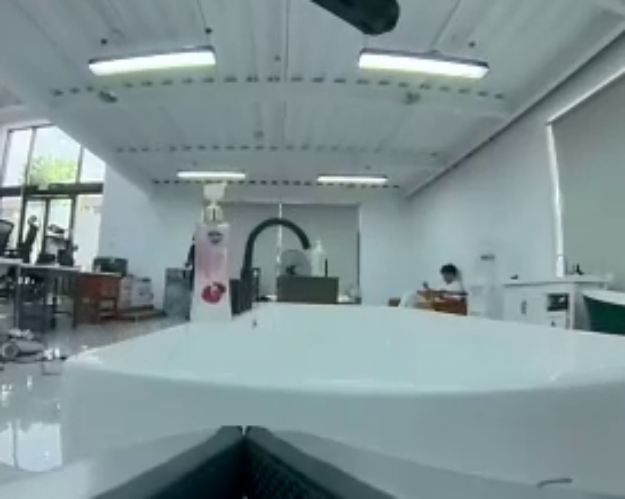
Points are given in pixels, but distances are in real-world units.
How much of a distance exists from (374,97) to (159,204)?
3314 millimetres

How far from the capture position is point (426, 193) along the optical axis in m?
5.72

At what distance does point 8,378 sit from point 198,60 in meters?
2.81

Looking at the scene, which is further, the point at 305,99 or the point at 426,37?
the point at 305,99

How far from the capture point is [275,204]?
516.5 centimetres

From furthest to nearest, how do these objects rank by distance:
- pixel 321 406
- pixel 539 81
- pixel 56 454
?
pixel 539 81, pixel 56 454, pixel 321 406

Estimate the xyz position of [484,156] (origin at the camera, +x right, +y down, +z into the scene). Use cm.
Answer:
(238.1, -125.4, 461.5)

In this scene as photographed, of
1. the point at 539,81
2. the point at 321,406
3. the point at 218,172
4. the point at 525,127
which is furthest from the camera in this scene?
the point at 218,172

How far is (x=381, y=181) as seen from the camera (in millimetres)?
5082

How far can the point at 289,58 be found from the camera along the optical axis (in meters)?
3.19

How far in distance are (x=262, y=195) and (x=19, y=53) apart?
3.62m

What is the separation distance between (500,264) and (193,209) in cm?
427.7

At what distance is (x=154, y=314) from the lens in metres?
4.87

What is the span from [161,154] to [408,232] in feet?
13.70

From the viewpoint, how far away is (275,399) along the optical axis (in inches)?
8.79

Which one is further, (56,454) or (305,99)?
(305,99)

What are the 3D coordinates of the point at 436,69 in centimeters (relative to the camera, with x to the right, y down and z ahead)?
(112.3, -155.5, 285.7)

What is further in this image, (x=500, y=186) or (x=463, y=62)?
(x=500, y=186)

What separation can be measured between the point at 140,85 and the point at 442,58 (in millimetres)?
3121

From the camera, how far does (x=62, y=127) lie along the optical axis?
140.16 inches

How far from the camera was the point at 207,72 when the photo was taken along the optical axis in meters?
3.30

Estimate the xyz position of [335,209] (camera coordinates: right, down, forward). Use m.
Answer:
(0.351, -0.601, 5.240)

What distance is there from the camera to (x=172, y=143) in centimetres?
467.1
